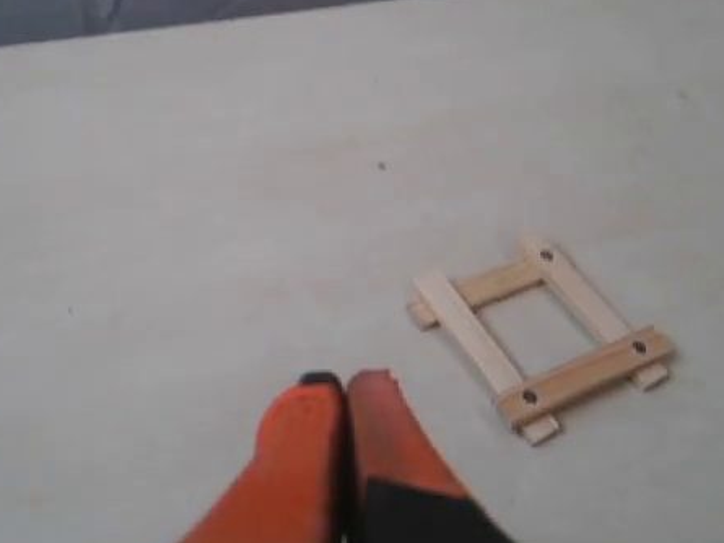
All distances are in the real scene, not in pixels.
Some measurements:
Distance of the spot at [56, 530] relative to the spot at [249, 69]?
14.3 inches.
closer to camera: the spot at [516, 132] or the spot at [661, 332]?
The spot at [661, 332].
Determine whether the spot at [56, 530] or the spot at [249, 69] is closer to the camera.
The spot at [56, 530].
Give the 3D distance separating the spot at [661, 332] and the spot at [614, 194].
4.6 inches.
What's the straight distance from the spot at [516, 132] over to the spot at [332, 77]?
5.7 inches.
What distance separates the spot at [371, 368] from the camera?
17.8 inches.
